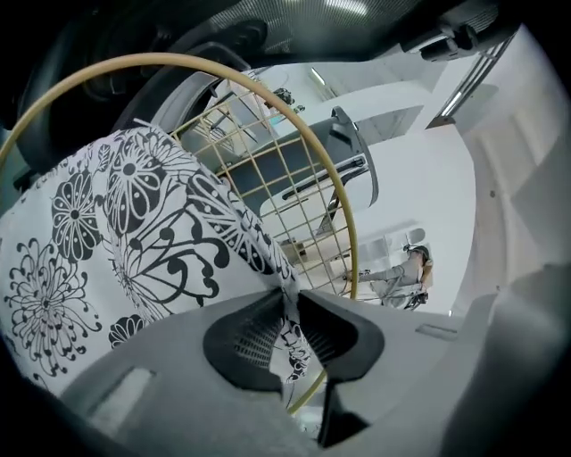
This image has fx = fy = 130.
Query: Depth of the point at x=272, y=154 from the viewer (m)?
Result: Around 0.753 m
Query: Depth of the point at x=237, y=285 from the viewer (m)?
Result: Around 0.098 m
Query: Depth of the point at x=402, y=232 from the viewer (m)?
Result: Around 1.412 m
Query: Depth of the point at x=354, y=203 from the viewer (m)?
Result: Around 0.787 m
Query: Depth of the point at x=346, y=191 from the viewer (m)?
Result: Around 0.741 m
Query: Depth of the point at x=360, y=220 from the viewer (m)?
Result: Around 1.759 m
